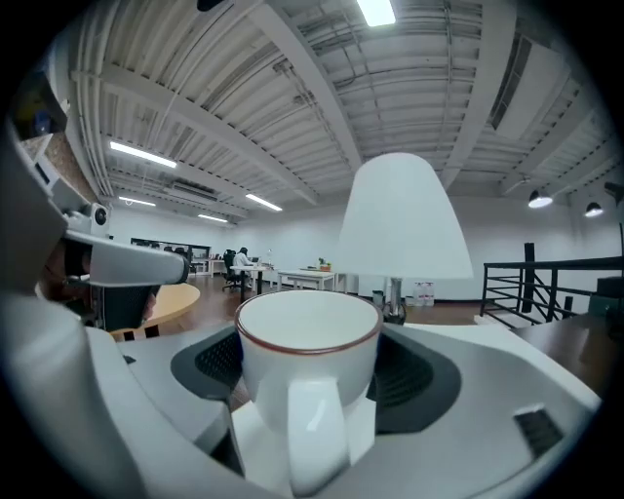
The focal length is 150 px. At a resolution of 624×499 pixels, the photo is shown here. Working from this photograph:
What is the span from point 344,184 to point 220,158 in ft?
9.982

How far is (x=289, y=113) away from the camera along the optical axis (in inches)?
64.19

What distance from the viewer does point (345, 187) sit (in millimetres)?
3869

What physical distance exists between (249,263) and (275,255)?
1330 mm

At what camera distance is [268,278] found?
5.056 meters

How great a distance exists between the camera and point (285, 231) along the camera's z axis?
4.954 meters

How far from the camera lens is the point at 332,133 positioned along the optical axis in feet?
6.542

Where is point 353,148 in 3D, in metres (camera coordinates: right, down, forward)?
(0.642, -1.486, 1.921)

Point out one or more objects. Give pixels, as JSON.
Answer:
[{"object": "white cup", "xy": [309, 332]}]

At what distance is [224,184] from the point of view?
11.278 feet

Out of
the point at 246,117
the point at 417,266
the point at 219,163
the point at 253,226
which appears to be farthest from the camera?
the point at 253,226

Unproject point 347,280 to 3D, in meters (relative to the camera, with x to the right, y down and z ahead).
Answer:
(1.003, 0.890, 3.880)

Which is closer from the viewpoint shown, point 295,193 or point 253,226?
point 295,193

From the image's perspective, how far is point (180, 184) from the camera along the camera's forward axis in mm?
3015

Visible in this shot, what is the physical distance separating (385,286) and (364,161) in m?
2.811

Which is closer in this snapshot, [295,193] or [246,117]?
[246,117]

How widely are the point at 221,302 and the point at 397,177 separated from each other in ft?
11.008

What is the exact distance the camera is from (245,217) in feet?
19.171
